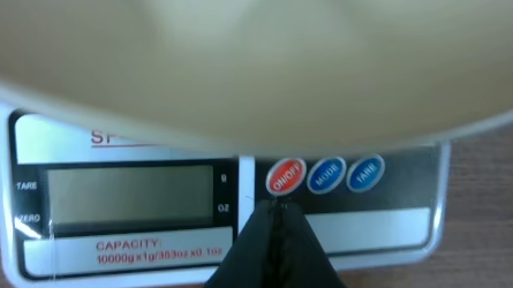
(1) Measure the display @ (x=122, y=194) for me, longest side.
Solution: About 1.9 inches.
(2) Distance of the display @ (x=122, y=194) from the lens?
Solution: About 4.6 inches.
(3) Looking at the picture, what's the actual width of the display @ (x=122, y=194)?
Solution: About 0.7 inches.
